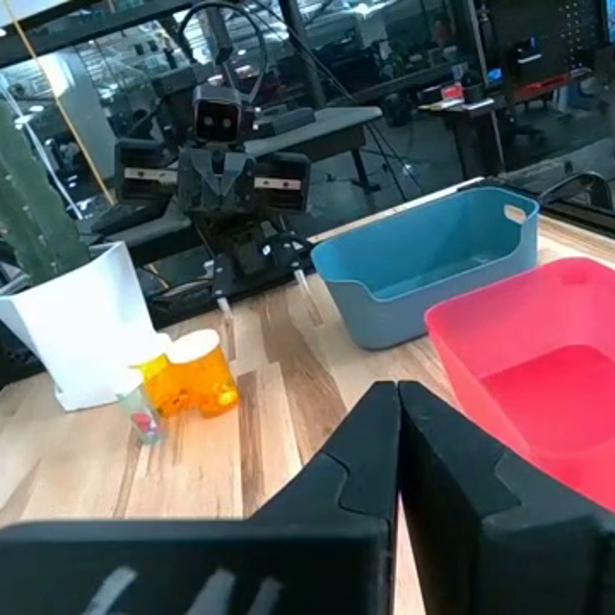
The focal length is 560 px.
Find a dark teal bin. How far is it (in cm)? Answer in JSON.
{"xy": [443, 248], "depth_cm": 61.3}
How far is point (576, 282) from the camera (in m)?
0.407
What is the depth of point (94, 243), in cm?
105.9
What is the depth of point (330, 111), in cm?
126.6
